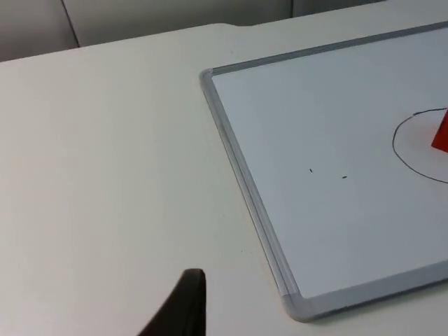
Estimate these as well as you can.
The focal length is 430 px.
measured depth of the surface at (x=358, y=226) (centimeters) = 45.3
estimated depth of the surface at (x=384, y=256) (centimeters) = 43.0
the surface at (x=139, y=121) camera depth (centimeters) = 58.9
the surface at (x=8, y=160) depth value (centimeters) = 55.0
depth of the surface at (x=395, y=243) (centimeters) = 43.8
the surface at (x=408, y=86) depth estimate (centimeters) = 59.4
the surface at (x=236, y=106) distance from viewpoint (centimeters) = 59.2
distance from the surface at (x=384, y=256) to the surface at (x=395, y=243) (centimeters) = 2.0
